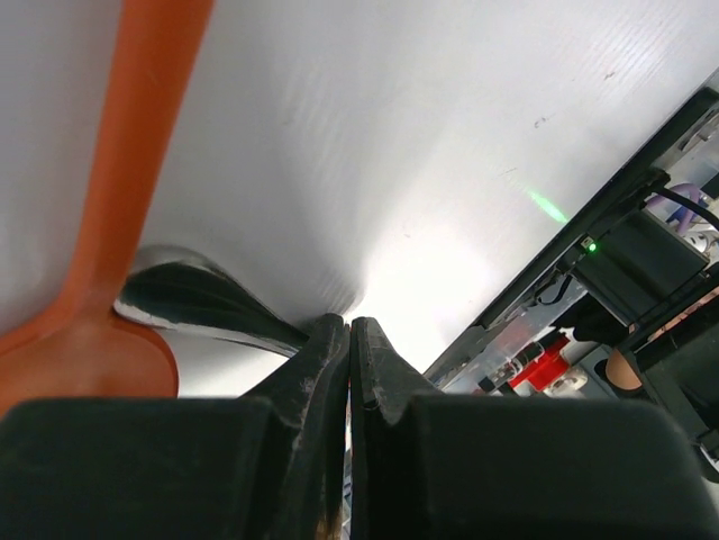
The left/right displacement of the orange spoon relative to the tool tip is 5.0 cm to the left.
To line the gripper up with the shiny metal utensil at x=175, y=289, it needs to move 3.4 cm to the left.
